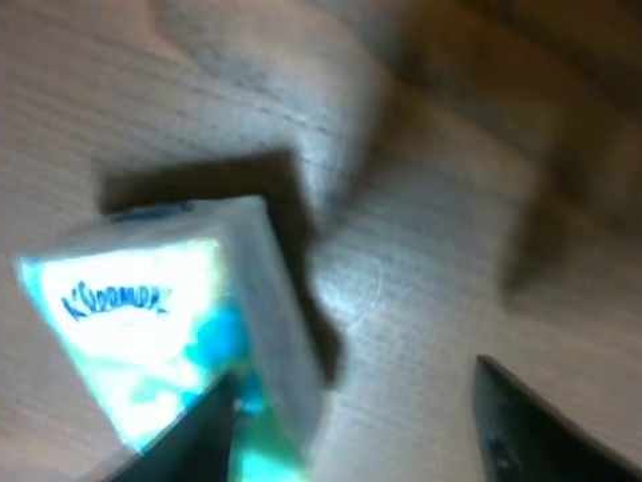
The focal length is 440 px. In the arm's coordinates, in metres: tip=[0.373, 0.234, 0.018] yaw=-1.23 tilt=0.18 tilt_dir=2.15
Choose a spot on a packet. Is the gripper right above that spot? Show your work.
Packet: at (155, 287)
Going straight down, the gripper lands at: (360, 324)
Gap right in the image ≈ -0.036 m
Gap up in the image ≈ 0.027 m
Image right, in the arm's axes = (cos(yaw), sin(yaw)) = (cos(-1.23), sin(-1.23)) = (0.334, -0.942)
Image up, in the arm's axes = (-sin(yaw), cos(yaw)) = (0.942, 0.334)
Move = gap right · image right + gap up · image up = -0.036 · (0.334, -0.942) + 0.027 · (0.942, 0.334) = (0.013, 0.043) m
Goal = tip + move = (0.373, 0.234) + (0.013, 0.043) = (0.386, 0.277) m
Distance to move = √(0.013² + 0.043²) = 0.045 m
Lined up (within 0.02 m)? 0.045 ≥ 0.02, so no
